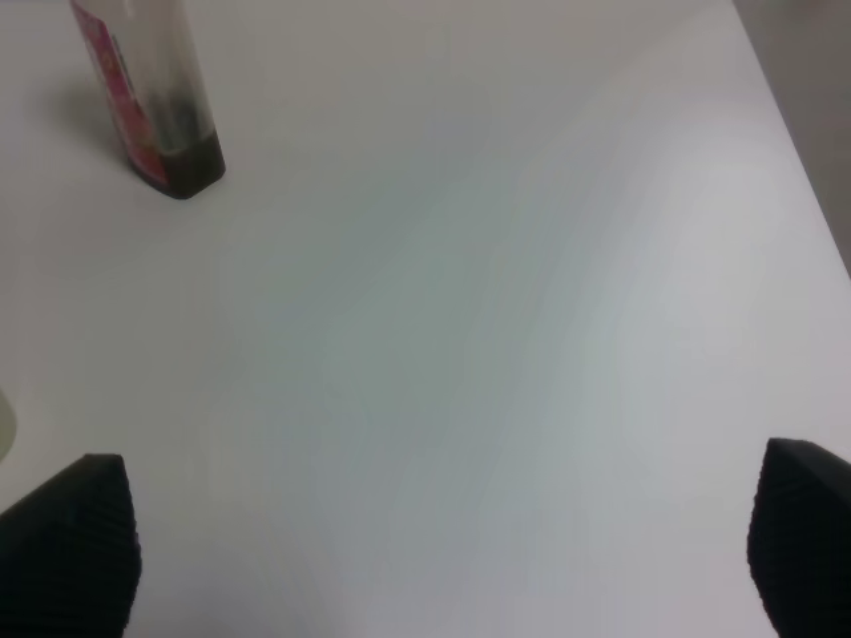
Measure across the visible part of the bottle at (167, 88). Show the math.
Actual size ≈ 5.3 cm
Opposite edges: (108, 104), (201, 80)
Apparent size = √((201 − 108)² + (104 − 80)²) = 96 px
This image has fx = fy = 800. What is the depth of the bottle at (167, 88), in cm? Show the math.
Distance from the camera = focal length × actual size / apparent size = 800 × 5.3 / 96 = 44.2 cm
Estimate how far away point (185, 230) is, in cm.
44.9
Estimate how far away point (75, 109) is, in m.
0.515
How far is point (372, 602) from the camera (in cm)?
32.0
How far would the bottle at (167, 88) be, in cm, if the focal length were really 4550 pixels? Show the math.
Distance from the camera = focal length × actual size / apparent size = 4550 × 5.3 / 96 = 251.2 cm
